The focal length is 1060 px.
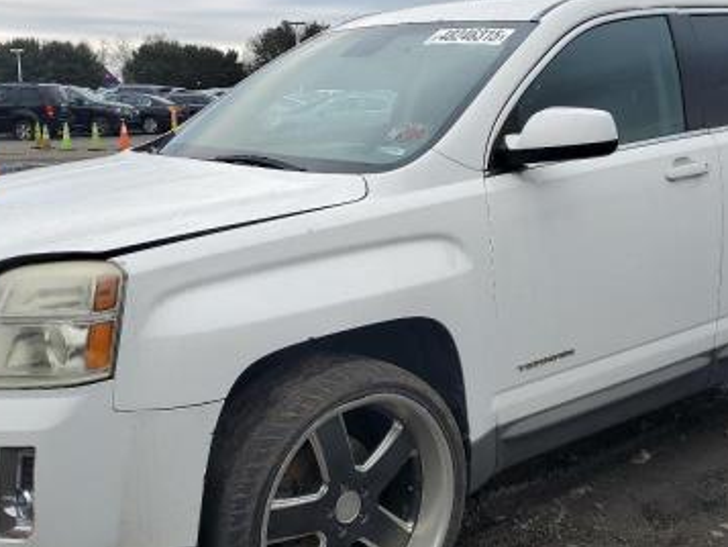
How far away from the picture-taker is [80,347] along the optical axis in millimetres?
2454

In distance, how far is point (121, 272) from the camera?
8.09 ft

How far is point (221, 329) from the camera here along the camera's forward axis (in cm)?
255

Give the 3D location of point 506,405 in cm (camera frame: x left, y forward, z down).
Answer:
(-44, 325, 41)

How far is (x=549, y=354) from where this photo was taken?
335cm

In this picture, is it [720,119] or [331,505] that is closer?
[331,505]

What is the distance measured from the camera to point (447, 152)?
123 inches

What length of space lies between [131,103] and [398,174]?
1308 inches

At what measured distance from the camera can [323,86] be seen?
388 centimetres

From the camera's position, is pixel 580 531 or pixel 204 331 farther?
pixel 580 531

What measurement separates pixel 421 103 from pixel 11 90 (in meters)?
28.3

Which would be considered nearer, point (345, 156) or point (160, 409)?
point (160, 409)

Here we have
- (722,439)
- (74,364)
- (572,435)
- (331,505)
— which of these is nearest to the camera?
(74,364)

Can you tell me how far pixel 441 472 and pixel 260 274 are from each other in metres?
0.87

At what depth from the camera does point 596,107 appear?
3634mm

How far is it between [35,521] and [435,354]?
1.24m

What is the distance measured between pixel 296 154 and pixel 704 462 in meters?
2.17

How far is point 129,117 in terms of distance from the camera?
32.7 m

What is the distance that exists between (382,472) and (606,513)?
1183 millimetres

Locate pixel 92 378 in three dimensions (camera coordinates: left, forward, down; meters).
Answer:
(0.62, 2.44, 0.24)

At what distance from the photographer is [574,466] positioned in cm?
424

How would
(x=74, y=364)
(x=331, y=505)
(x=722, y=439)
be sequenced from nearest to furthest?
(x=74, y=364) → (x=331, y=505) → (x=722, y=439)

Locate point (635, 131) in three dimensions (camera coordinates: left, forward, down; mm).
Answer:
(-963, 3732, -503)
